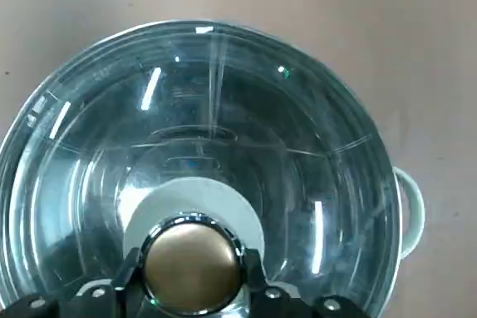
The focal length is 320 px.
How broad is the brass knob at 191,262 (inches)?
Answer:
Probably around 1.5 in.
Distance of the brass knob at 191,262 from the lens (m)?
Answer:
The camera is 0.133 m from the brass knob at 191,262.
